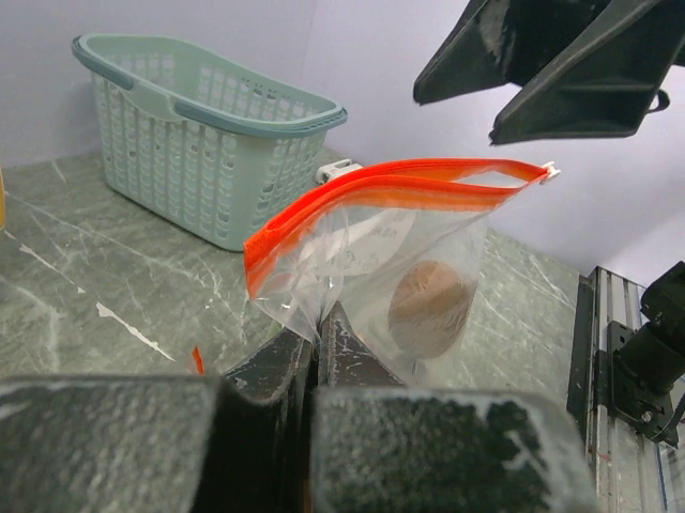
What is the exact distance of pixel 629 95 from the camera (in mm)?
201

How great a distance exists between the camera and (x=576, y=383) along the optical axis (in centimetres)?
48.8

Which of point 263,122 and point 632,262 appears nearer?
point 263,122

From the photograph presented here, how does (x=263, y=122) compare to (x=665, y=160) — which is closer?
(x=263, y=122)

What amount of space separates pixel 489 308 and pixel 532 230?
1.035 feet

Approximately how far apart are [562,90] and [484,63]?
64 millimetres

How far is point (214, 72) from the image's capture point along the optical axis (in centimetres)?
58.4

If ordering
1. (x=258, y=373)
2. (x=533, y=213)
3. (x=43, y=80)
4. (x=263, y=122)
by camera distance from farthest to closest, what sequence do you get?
1. (x=533, y=213)
2. (x=43, y=80)
3. (x=263, y=122)
4. (x=258, y=373)

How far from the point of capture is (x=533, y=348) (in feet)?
1.689

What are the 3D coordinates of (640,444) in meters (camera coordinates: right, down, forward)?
(0.313, 0.194, 0.434)

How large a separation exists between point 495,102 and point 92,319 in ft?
2.311

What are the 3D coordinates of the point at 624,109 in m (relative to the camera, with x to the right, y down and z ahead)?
(0.139, -0.074, 0.204)

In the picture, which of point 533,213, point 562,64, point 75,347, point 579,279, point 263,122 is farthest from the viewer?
point 533,213

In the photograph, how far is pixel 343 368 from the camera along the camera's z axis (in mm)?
83

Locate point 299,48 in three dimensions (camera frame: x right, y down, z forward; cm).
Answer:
(-8.7, -43.6, 86.1)

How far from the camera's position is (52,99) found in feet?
1.732

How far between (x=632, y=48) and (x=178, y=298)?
402 mm

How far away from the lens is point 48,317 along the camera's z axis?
0.360m

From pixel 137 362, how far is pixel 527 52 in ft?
1.200

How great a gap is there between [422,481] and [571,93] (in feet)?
0.701

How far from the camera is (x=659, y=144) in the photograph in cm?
65.2

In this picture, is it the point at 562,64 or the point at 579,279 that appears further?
the point at 579,279

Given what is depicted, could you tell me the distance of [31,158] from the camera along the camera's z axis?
542mm
